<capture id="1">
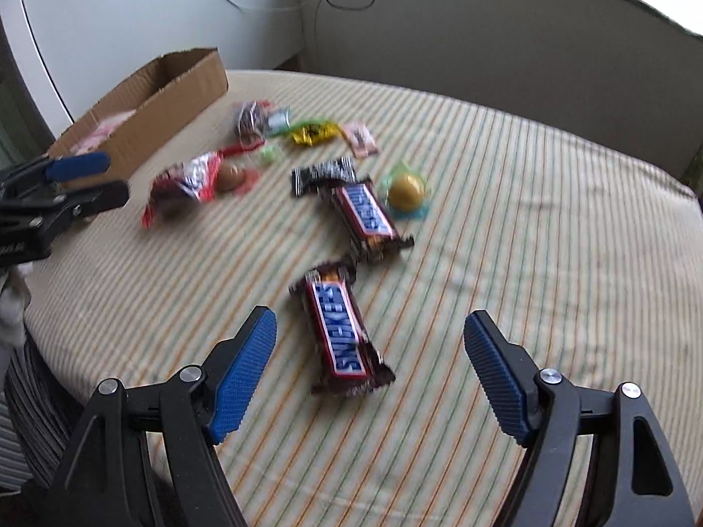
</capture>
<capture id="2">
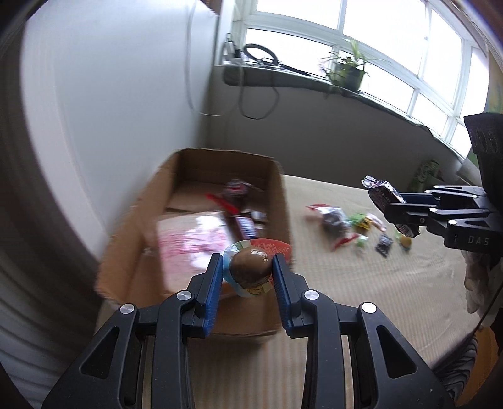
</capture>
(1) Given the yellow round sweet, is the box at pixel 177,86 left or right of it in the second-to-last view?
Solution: left
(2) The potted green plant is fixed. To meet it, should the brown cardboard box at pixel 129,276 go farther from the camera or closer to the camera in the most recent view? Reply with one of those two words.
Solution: farther
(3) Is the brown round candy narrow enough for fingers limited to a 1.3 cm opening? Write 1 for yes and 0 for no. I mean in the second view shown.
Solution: 0
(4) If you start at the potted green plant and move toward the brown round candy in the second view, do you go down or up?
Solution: down
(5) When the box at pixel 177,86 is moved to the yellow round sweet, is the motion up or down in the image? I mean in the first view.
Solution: down
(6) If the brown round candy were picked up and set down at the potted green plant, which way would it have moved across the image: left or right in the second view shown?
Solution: right
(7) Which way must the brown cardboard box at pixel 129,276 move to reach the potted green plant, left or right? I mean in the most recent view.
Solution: right
